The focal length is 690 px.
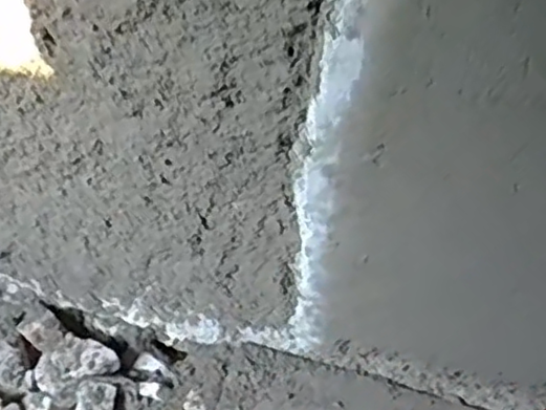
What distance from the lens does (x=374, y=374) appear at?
1437 mm

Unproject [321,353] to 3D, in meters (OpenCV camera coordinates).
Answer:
(0.103, 0.317, 1.442)

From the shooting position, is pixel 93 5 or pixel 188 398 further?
pixel 188 398

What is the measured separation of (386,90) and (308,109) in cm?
11.4

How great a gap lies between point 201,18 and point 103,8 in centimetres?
12.8

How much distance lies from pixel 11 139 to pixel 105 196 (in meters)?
0.176

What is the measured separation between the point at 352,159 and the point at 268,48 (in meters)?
0.190

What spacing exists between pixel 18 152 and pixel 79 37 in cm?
33.0

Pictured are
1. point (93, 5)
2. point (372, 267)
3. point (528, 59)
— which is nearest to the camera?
point (528, 59)

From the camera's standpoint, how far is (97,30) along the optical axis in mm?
897

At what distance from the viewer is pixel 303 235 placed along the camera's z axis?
111.5 cm

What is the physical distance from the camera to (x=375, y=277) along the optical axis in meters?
1.133

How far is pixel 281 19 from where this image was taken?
2.641 feet

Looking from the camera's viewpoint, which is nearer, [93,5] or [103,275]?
[93,5]

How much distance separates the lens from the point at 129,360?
5.126 ft

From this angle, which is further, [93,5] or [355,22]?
[93,5]

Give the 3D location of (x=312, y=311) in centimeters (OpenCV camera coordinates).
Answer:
(7.6, 20.2, 128.1)

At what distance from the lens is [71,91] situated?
100.2 centimetres

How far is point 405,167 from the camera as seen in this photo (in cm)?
92.2

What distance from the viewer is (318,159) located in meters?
0.951

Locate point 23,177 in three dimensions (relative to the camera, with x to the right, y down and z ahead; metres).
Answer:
(-0.435, -0.045, 1.214)

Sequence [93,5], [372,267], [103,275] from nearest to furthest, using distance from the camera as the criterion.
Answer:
1. [93,5]
2. [372,267]
3. [103,275]

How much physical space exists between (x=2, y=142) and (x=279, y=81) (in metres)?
0.535
